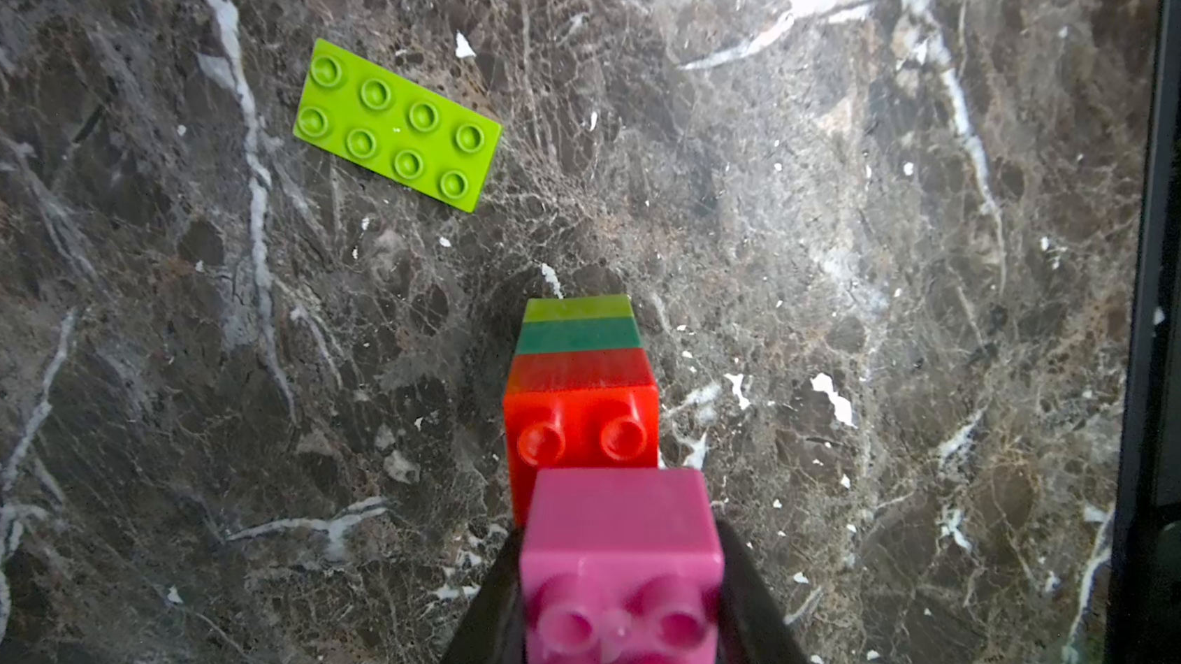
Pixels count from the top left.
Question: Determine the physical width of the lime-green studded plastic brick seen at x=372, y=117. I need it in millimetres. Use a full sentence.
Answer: The real-world width of the lime-green studded plastic brick seen at x=372, y=117 is close to 31 mm.

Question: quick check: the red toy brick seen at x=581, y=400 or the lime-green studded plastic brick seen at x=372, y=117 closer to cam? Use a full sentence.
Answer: Between the lime-green studded plastic brick seen at x=372, y=117 and the red toy brick seen at x=581, y=400, the nearer to the camera turns out to be the red toy brick.

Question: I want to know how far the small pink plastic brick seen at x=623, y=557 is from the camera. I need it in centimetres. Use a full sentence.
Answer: Relative to the camera, the small pink plastic brick seen at x=623, y=557 sits at a depth of 7.3 cm.

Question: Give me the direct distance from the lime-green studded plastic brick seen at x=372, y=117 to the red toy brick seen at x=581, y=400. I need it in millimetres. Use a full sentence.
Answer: The distance from the lime-green studded plastic brick seen at x=372, y=117 to the red toy brick seen at x=581, y=400 is 124 mm.

